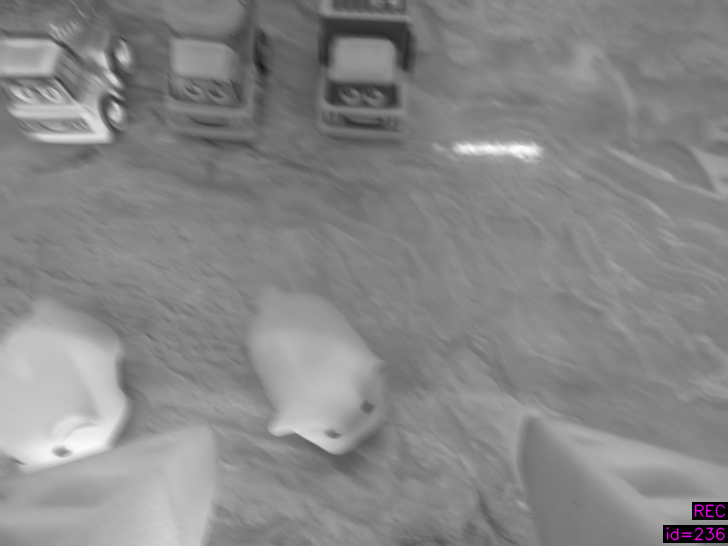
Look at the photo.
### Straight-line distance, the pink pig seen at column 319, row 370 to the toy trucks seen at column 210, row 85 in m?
0.092 m

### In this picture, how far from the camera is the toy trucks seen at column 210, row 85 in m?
0.135 m

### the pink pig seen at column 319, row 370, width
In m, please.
0.031 m

